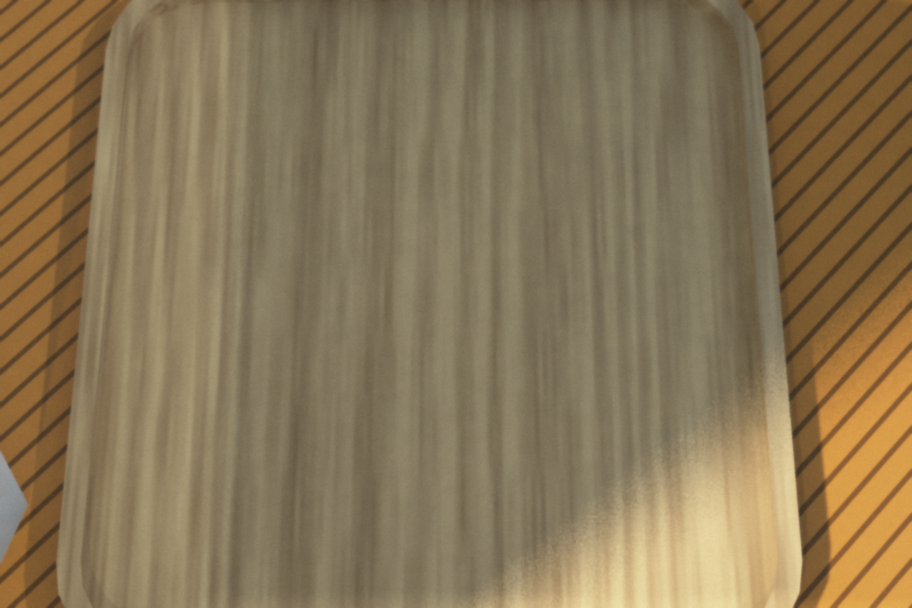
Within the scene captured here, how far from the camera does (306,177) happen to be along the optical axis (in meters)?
0.688

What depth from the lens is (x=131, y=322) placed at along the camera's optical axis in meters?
0.663

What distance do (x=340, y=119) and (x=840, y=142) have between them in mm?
172

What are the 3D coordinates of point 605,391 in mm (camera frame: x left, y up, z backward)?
(-48, -28, -651)

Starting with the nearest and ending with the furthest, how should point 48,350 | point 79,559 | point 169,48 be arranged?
point 79,559
point 48,350
point 169,48

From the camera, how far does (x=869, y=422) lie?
0.648 m

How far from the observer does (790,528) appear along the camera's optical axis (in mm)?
620

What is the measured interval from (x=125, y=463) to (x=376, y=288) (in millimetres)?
100

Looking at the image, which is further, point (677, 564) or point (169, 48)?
point (169, 48)

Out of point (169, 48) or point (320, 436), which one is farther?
point (169, 48)

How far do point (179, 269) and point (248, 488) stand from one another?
8.3 centimetres

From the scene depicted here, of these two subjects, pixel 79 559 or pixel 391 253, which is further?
pixel 391 253

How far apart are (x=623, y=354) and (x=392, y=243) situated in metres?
0.086

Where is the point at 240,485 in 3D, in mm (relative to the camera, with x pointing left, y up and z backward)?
(68, -57, -636)

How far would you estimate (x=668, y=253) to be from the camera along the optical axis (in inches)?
26.53

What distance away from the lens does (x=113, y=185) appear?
678 mm

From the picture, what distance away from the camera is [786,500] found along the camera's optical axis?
0.624 metres

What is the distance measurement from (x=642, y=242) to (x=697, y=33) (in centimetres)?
8.7

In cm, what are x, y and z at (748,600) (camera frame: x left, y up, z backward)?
(-8.9, -9.0, -61.8)

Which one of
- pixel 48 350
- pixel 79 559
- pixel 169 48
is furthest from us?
pixel 169 48

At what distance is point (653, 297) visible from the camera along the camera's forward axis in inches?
26.23

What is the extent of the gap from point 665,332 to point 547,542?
0.083m

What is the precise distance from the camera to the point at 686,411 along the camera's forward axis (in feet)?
2.123
